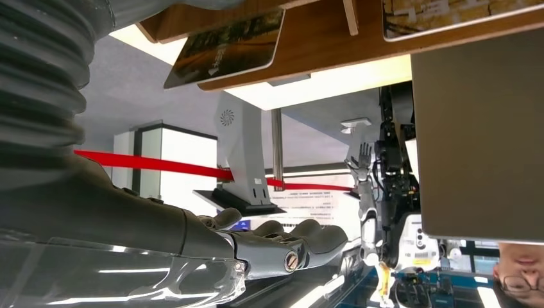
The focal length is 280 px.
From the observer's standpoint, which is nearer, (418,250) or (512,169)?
(512,169)

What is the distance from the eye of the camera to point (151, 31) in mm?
152

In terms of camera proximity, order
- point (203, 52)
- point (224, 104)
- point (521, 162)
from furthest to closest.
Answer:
point (224, 104) → point (521, 162) → point (203, 52)

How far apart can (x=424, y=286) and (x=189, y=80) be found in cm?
232.9

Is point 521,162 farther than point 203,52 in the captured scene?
Yes

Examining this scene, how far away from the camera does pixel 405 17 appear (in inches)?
3.83

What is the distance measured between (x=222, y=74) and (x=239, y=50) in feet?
0.048

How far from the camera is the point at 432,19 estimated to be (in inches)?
3.63

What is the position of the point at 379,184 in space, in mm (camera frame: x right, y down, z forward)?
(786, 194, 2010)

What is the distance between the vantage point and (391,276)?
1983mm

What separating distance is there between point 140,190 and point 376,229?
2867 millimetres

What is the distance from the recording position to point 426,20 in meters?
0.093

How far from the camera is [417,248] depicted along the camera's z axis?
1801mm

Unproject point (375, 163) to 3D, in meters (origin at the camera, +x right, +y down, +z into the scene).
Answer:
(0.773, 0.041, 2.051)

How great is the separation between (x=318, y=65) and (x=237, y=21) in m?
0.047

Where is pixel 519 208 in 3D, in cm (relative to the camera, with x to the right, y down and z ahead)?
(16.2, 3.3, 17.8)

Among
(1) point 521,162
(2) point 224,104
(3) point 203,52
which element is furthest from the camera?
(2) point 224,104

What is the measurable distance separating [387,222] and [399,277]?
42.1cm

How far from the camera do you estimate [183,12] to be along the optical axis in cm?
15.4

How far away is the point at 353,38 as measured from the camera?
0.140m

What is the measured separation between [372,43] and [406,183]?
2.031 meters

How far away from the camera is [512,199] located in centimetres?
18.2
